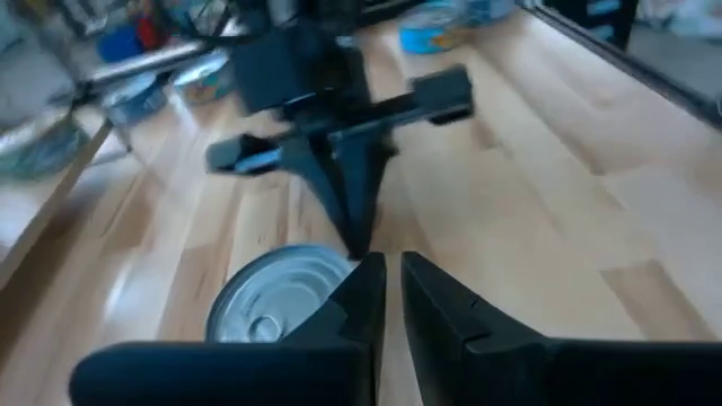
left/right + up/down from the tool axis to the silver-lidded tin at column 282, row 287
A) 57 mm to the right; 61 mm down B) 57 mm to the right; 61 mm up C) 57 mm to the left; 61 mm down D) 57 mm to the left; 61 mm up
C)
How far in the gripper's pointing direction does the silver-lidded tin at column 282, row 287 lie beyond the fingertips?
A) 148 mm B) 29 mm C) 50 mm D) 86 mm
D)
